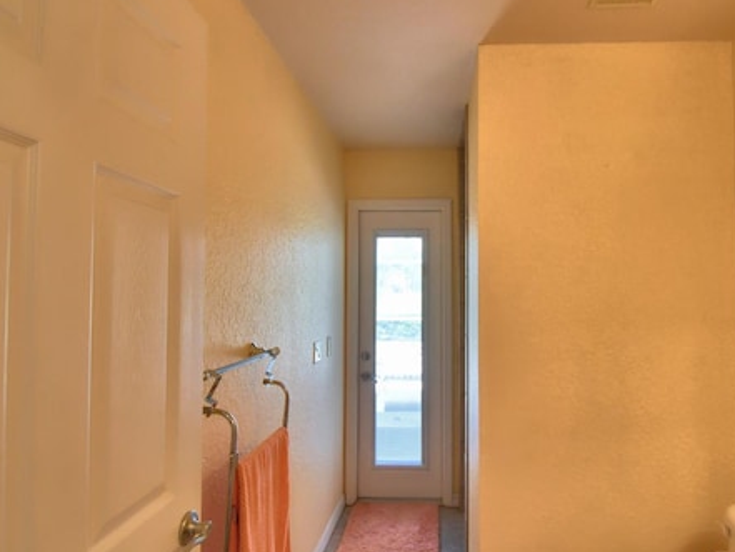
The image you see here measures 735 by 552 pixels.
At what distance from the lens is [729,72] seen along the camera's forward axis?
5.03 feet

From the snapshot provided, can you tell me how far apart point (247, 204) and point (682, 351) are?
1664 mm

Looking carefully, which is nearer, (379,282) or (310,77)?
(310,77)

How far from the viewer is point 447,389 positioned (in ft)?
9.98

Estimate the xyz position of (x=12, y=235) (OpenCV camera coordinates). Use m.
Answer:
(-0.42, -0.05, 0.61)

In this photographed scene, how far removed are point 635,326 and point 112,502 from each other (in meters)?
1.63

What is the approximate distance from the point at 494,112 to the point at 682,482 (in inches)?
61.5

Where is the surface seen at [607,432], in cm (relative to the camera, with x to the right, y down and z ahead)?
(90, 59, 157)

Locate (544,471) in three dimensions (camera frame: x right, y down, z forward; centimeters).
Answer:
(67, 73, 161)

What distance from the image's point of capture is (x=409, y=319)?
3155mm

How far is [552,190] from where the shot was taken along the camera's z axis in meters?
1.64

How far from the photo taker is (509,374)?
1638 mm

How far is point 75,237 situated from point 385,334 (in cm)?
259

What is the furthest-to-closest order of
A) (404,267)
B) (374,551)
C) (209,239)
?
(404,267), (374,551), (209,239)

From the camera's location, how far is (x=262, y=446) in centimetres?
148

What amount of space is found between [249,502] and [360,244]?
2.11 m

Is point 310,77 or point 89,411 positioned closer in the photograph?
point 89,411

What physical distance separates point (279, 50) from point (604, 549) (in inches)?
91.1

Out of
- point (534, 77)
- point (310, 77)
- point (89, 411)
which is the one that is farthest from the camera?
point (310, 77)

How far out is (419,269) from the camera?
3158 millimetres

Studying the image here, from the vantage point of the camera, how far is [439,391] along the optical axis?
10.0 feet

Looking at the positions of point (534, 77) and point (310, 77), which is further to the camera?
point (310, 77)

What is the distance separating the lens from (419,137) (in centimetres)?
289
